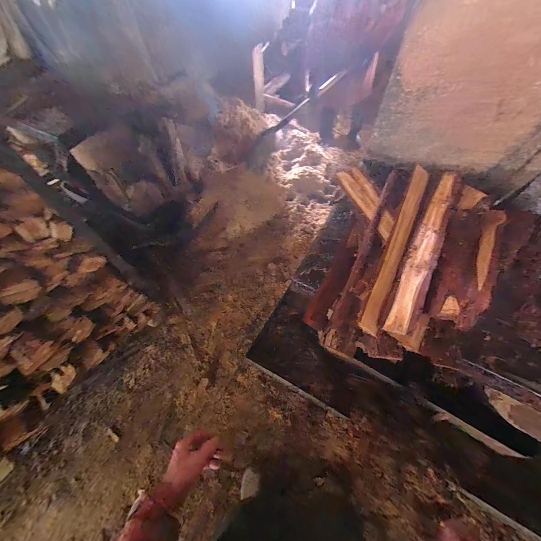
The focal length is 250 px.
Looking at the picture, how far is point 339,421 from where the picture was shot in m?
1.167

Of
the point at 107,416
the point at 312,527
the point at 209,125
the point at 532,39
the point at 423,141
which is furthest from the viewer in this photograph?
the point at 209,125

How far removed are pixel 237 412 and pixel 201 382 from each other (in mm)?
245

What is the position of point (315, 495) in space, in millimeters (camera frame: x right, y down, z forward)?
(194, 974, 1067)

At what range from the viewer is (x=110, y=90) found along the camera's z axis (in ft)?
4.413

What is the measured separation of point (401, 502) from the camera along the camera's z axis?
100.5 centimetres

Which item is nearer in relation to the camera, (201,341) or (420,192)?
(420,192)

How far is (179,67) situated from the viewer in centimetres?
145.5

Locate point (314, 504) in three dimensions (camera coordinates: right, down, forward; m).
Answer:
(0.189, 0.995, 1.048)

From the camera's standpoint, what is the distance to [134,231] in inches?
70.86

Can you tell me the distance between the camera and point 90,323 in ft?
3.482

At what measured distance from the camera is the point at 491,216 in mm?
636

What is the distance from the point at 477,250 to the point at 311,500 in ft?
3.866

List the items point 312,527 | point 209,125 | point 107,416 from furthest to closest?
point 209,125, point 107,416, point 312,527

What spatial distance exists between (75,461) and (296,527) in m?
1.023

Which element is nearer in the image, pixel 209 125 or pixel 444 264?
pixel 444 264

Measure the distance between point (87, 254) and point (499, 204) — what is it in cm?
145.8

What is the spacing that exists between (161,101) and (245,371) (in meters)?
1.579

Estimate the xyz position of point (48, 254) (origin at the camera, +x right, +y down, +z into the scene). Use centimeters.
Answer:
(-76.9, -5.4, 85.3)

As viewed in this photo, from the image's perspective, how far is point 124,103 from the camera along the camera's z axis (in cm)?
143.1

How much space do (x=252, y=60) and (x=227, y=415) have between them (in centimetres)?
243.3

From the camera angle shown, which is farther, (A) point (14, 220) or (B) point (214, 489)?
(B) point (214, 489)

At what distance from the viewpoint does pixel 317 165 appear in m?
2.089
